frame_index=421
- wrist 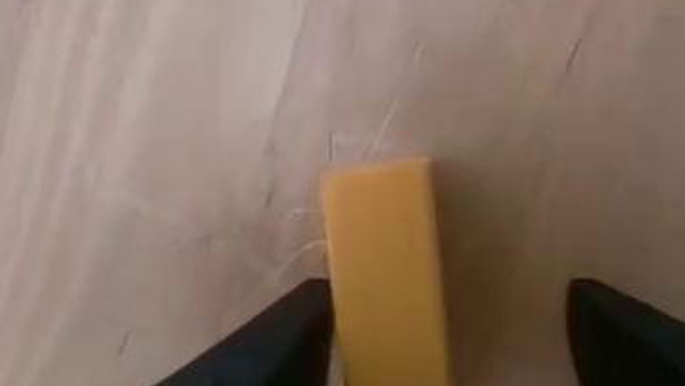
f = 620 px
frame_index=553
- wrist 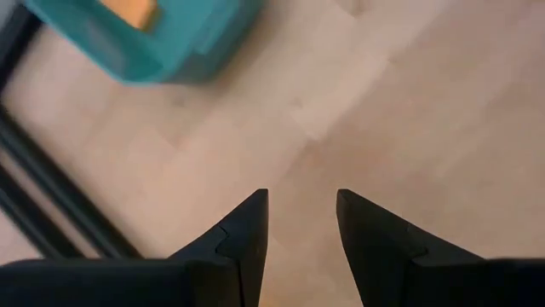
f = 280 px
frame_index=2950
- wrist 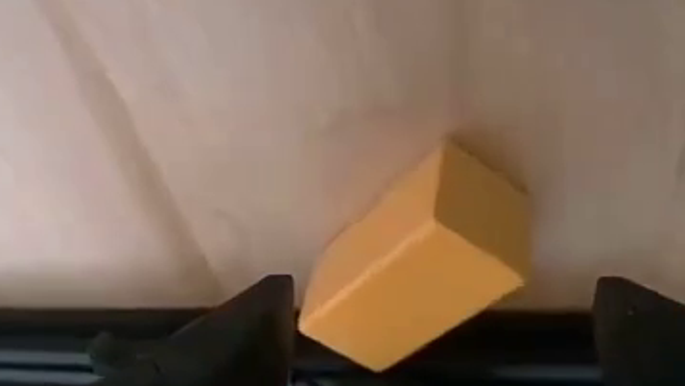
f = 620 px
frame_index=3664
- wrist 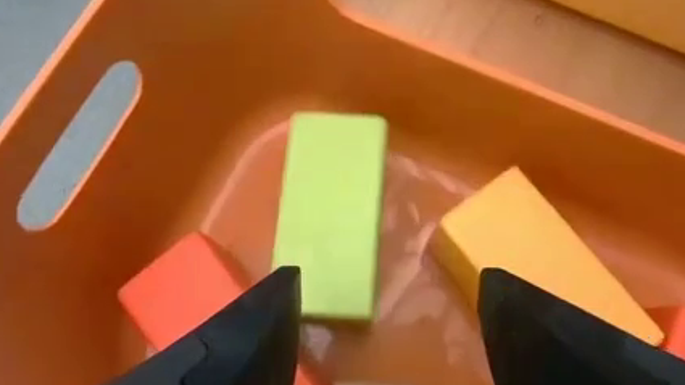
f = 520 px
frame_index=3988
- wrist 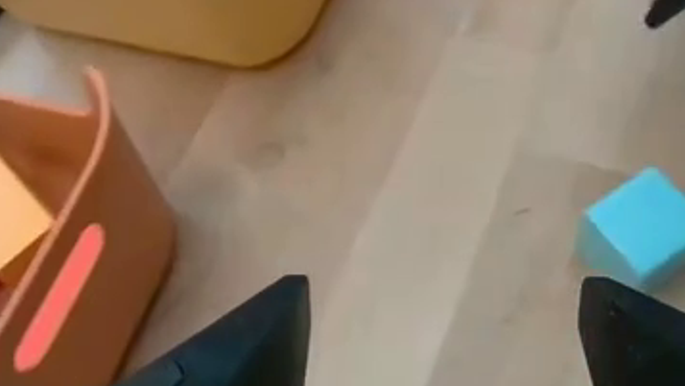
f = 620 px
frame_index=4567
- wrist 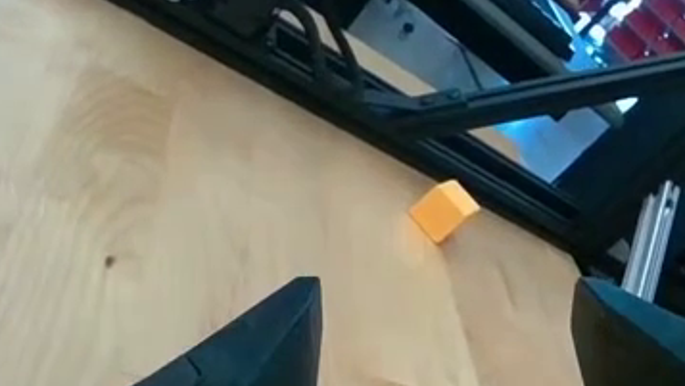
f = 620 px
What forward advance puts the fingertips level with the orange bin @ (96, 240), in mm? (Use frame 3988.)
89 millimeters
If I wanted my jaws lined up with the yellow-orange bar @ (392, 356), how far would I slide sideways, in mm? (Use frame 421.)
Left 9 millimeters
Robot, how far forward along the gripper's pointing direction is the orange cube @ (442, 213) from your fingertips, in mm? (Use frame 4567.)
285 millimeters
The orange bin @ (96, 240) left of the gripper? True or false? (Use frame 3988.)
True
